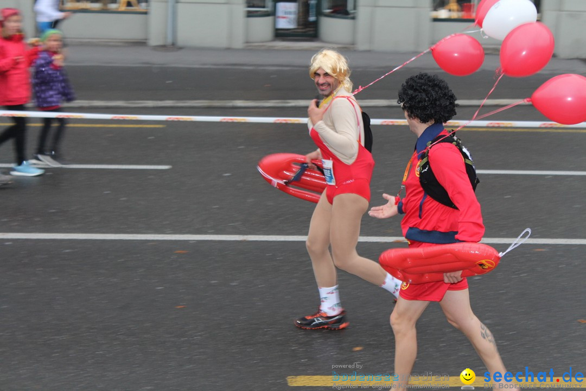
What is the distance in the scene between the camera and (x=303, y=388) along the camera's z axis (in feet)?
29.2

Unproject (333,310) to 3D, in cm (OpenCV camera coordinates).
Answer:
(27, 77, 1035)

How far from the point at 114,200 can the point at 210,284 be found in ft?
13.8

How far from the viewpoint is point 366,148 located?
9844mm

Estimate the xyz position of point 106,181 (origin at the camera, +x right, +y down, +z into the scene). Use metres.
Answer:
(-2.03, -0.15, 16.83)

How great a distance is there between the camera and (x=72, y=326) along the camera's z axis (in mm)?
10250

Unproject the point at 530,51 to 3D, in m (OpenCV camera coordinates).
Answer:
(1.33, -0.80, 8.69)

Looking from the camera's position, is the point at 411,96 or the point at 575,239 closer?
the point at 411,96

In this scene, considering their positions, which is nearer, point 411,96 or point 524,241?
point 411,96

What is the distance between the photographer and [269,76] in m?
28.9

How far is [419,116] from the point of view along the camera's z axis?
310 inches

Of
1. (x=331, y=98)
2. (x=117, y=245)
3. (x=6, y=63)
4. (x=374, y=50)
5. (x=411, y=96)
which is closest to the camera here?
(x=411, y=96)

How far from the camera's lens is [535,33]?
873cm

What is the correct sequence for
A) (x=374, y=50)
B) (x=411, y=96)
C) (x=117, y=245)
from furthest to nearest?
(x=374, y=50), (x=117, y=245), (x=411, y=96)

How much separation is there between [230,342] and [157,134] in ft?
36.4

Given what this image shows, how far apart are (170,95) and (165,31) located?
847 cm

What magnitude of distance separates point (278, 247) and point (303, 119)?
7.58m

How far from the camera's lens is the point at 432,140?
7.79 metres

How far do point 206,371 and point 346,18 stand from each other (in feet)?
86.4

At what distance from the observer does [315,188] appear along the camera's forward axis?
10633 millimetres

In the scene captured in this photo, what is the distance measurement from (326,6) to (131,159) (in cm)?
1811

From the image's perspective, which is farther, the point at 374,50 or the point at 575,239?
the point at 374,50

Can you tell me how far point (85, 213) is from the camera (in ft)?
48.6
